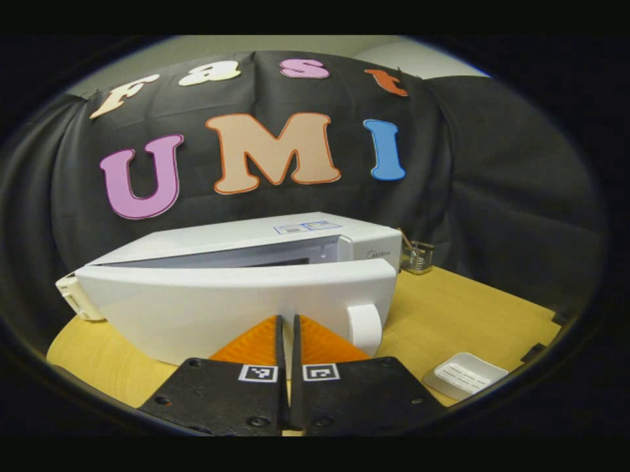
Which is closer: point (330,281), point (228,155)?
Point (330,281)
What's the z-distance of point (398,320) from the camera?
~14.6in
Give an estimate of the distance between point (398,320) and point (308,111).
~25.6in
